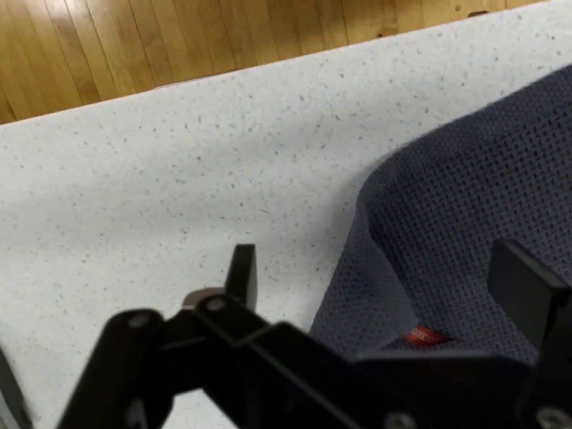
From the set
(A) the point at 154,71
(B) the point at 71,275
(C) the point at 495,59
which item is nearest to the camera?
(C) the point at 495,59

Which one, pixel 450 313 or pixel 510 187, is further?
pixel 450 313

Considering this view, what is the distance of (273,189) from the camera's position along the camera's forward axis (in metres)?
0.282

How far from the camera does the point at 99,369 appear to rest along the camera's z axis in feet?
0.296

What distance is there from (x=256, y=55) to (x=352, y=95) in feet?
2.991

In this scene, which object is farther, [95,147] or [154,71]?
[154,71]

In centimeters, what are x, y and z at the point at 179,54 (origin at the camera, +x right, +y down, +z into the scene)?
(-27.7, -41.7, 113.1)

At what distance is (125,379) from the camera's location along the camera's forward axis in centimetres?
8.7

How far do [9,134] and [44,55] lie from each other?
1.098 meters

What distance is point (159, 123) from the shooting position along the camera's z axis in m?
0.281

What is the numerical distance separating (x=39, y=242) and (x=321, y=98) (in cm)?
24.6

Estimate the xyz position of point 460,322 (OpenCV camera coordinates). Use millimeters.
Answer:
(114, 70, 283)

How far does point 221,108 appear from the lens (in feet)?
0.881

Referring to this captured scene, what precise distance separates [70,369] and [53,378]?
24 millimetres

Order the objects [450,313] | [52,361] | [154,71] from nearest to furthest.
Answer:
[450,313], [52,361], [154,71]

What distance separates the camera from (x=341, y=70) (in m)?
0.246

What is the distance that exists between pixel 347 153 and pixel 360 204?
3.2cm

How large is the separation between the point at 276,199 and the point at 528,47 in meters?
0.164

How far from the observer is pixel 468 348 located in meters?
0.288

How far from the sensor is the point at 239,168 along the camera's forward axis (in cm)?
28.1

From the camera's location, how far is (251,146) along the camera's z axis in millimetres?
274

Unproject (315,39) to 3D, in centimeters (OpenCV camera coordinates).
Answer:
(7.1, -42.3, 104.7)

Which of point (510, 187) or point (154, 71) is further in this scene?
point (154, 71)
